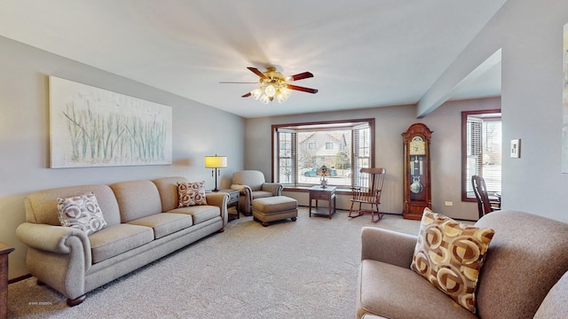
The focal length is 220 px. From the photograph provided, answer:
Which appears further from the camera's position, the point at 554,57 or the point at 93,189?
the point at 93,189

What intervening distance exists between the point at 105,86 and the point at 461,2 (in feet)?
12.8

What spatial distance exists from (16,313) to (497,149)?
680cm

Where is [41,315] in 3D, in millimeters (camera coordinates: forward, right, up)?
(1734, -1884, -1216)

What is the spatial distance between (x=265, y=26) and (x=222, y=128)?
3542 millimetres

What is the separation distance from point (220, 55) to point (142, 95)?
71.0 inches

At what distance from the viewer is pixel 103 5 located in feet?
5.50

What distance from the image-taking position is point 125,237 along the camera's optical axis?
7.34ft

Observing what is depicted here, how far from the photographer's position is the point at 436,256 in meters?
1.33

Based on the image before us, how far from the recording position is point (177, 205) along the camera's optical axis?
3498 mm

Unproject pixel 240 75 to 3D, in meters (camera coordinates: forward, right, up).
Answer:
(3.02, -0.59, 1.13)

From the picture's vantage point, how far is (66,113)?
101 inches

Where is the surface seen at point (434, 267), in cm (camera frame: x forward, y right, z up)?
(132, 89, -64)

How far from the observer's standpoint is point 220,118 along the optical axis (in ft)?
16.8

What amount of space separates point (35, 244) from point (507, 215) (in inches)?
137

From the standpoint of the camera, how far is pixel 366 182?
5.08 m

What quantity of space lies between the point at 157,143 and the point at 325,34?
9.96 ft

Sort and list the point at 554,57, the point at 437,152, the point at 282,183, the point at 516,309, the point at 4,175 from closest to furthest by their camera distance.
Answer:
the point at 516,309, the point at 554,57, the point at 4,175, the point at 437,152, the point at 282,183

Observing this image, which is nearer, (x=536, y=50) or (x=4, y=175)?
(x=536, y=50)

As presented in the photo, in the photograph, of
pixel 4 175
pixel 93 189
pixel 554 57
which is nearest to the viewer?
pixel 554 57

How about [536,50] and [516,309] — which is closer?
[516,309]

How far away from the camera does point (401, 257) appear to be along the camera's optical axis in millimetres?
1630

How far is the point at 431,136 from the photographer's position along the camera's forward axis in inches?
176
